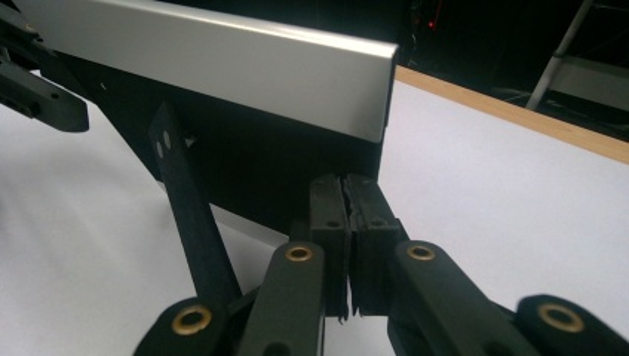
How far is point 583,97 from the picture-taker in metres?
1.333

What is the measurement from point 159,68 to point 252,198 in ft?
0.260

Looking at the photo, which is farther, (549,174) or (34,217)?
(549,174)

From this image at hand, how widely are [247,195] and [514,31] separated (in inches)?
62.06

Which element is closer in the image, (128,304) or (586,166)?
(128,304)

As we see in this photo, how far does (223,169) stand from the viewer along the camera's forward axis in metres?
0.172

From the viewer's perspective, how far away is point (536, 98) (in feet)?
4.479

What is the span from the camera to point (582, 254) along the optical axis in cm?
22.4

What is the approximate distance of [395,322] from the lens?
0.074m

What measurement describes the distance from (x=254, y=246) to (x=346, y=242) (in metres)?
0.154

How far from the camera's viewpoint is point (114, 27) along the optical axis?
0.124m

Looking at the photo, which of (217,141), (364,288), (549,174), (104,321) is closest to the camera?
(364,288)

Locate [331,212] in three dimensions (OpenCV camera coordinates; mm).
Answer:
(4, 9, 81)

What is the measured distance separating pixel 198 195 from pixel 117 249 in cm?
14.0

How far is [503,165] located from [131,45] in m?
0.301

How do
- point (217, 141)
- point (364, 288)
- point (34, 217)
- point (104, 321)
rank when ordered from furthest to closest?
point (34, 217)
point (104, 321)
point (217, 141)
point (364, 288)

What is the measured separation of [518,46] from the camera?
1375 millimetres

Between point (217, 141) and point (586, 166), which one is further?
point (586, 166)

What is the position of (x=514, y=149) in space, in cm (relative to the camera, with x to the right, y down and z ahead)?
(19.7, -2.8, 31.6)

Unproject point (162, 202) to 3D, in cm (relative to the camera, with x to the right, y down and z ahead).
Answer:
(-11.5, 1.9, 24.5)

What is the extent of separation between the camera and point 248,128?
0.384 feet

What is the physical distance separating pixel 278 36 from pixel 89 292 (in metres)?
0.194

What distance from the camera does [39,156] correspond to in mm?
278
